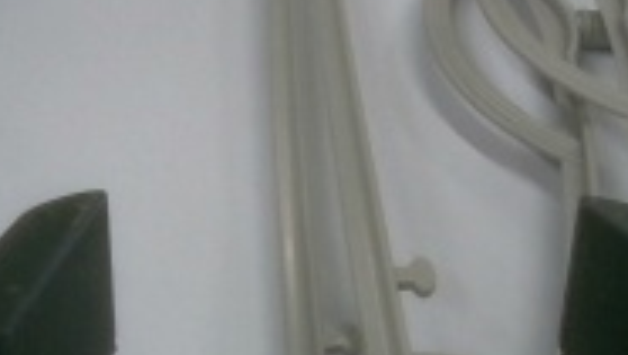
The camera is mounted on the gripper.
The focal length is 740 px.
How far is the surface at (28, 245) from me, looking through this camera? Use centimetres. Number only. 8.6
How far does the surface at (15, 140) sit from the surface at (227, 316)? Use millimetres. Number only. 107
